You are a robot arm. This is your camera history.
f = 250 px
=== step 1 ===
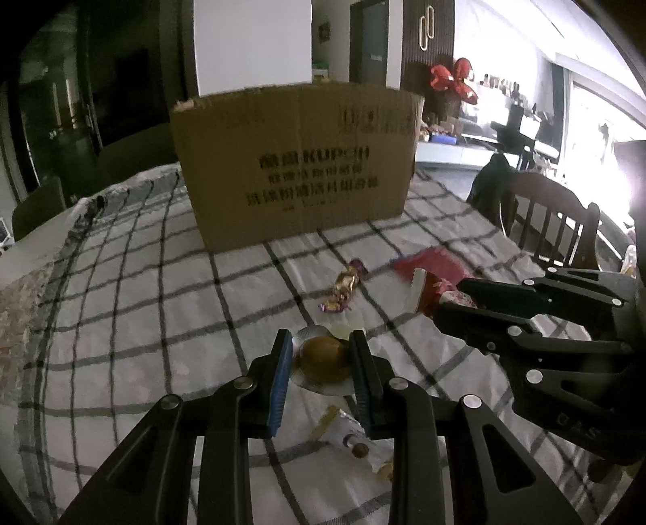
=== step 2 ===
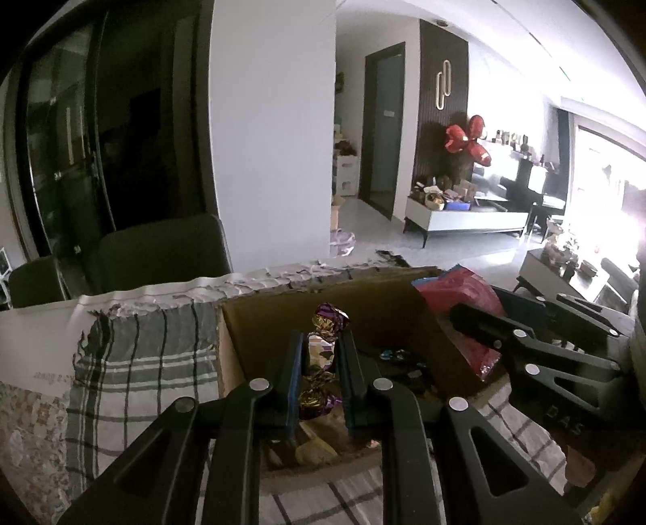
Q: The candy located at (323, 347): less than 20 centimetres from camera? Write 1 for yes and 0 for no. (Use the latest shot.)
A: 1
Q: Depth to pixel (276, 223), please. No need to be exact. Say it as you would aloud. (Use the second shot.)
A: one hundred twenty-seven centimetres
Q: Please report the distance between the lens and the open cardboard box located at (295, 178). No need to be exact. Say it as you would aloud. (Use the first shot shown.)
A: twenty-one centimetres
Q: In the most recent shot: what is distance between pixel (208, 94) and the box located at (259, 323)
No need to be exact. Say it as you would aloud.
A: one hundred twelve centimetres
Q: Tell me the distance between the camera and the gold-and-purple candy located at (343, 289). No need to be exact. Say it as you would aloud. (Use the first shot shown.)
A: nineteen centimetres
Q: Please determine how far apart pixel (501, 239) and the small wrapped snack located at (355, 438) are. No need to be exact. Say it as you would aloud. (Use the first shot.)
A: twenty-nine centimetres
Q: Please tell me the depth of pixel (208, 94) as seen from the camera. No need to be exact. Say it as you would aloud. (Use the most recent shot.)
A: eighty-one centimetres
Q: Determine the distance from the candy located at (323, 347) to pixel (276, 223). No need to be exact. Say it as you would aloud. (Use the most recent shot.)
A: one hundred twenty-three centimetres
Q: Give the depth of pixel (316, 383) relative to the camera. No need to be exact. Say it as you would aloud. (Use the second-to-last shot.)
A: twelve centimetres
